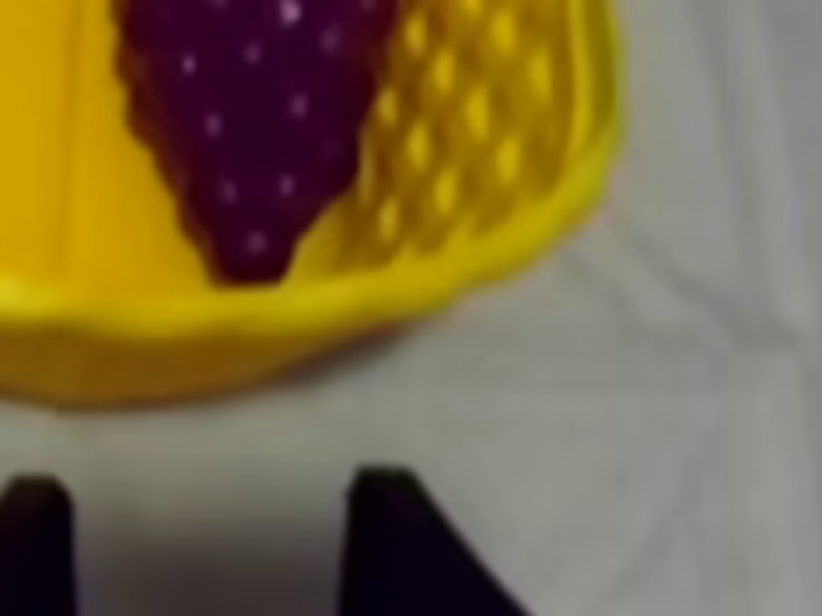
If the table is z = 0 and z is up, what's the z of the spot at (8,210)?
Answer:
about 0 in
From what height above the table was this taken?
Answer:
about 12 in
